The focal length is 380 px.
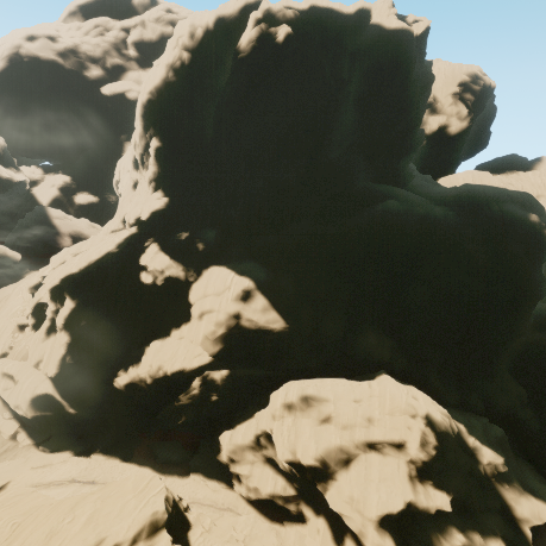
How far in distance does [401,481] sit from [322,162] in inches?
1238

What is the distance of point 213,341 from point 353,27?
112 ft

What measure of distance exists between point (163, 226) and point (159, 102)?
11.9 m

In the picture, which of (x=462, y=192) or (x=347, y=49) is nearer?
(x=347, y=49)

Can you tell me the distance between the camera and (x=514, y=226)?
40504 millimetres

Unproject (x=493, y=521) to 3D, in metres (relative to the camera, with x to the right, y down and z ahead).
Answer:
(15.82, 18.06, 27.38)

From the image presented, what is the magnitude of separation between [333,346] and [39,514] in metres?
28.0

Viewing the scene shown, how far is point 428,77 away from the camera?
51293 mm

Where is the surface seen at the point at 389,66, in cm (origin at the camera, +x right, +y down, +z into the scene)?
(1256, -2250, 4573)

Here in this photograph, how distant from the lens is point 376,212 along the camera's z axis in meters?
43.2

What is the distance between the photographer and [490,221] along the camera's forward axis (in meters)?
42.2

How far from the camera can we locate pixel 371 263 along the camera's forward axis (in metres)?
42.7

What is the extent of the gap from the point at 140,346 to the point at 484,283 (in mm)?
34642

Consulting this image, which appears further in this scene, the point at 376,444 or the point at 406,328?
the point at 406,328

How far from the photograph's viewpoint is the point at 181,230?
40.1m

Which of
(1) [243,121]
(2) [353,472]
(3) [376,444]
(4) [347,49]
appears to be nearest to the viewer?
(2) [353,472]

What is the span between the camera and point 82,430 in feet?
122

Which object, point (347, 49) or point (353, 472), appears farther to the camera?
point (347, 49)

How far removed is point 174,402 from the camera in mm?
33426

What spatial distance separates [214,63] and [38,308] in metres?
33.0

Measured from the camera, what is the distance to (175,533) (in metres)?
14.9

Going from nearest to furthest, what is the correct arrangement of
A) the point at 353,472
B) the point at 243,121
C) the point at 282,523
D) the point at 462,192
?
the point at 353,472 < the point at 282,523 < the point at 243,121 < the point at 462,192

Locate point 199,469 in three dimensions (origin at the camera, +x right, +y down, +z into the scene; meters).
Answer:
(-6.91, 18.36, 33.44)
